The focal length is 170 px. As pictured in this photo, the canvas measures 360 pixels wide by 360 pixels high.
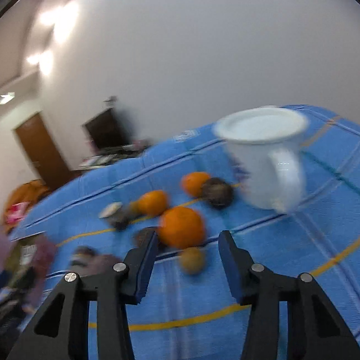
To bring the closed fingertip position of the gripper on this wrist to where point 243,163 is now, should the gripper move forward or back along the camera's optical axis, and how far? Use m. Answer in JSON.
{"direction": "forward", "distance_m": 0.031}

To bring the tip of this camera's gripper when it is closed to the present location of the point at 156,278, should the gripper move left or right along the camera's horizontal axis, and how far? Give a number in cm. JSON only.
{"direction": "left", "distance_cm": 3.3}

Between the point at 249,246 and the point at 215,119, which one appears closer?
the point at 249,246

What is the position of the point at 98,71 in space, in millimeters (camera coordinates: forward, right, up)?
(1419, -884, 1192)

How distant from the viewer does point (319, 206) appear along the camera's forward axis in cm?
14.3

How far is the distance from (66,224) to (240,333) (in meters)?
0.366

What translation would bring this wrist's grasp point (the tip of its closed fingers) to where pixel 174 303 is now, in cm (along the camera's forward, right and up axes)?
(0.0, -1.3, -6.8)

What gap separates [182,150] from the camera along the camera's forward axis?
28.2 cm

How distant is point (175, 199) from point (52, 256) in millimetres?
275

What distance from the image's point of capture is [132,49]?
1.089m

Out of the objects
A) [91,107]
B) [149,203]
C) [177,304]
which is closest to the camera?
[177,304]

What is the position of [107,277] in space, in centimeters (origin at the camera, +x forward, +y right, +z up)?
(6.2, -3.3, -4.3)

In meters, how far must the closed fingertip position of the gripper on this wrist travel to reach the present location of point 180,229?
0.039

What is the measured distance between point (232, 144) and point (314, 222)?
0.404 ft

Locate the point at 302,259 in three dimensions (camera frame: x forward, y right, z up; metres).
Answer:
(0.113, 0.112, -0.072)

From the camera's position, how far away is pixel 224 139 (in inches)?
6.09

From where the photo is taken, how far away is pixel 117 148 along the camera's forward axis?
1.807m

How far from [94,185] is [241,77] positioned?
1017 mm

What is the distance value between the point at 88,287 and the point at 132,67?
1607mm

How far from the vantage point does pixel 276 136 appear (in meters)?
0.122

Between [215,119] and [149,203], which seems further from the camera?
[215,119]

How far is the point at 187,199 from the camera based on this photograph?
251 millimetres

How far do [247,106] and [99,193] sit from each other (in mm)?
1031

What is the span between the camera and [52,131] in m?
3.236

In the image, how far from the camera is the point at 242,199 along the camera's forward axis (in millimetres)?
211

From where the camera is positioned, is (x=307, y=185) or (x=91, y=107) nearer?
(x=307, y=185)

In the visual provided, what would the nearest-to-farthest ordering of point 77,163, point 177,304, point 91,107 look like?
point 177,304
point 91,107
point 77,163
